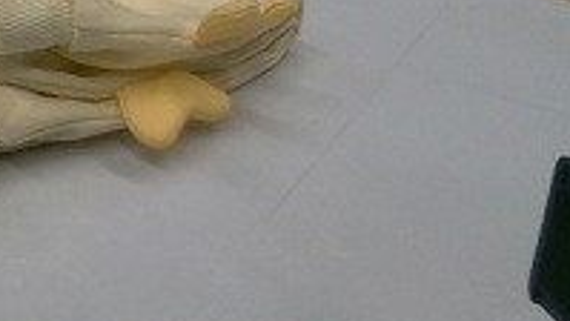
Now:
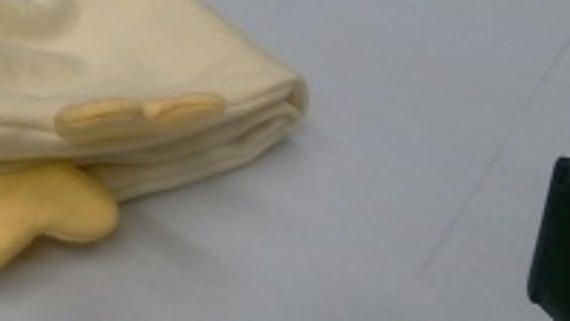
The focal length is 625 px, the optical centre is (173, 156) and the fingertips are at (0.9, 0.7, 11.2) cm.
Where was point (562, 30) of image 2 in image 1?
[418, 25]
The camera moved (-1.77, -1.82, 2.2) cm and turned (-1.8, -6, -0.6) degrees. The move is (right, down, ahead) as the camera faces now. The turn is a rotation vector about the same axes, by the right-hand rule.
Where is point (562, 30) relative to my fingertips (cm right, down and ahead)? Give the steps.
In image 1: (418, 25)
Lens distortion: small
With the camera's turn undone = (418, 25) rotated by (1.8, 6, 0.6) degrees = (501, 0)
Shift in x = 501 - 562 = -61 px
Pixels from centre = 501 - 173 = 328 px
Depth = (focal length * move right - pixels from centre * move ahead) / shift = (625 * (-1.77) - 328 * 2.2) / (-61) = (-1106.25 - 721.6) / (-61) = -1827.85 / (-61) = 30.0 cm
Right of the camera ~ 18.9 cm
Down from the camera ~ -6.2 cm
Offset = (right, down, depth) - fingertips = (18.9, -6.2, 30.0) - (0.9, 0.7, 11.2) = (18.0, -6.9, 18.8) cm
Between the fingers? no
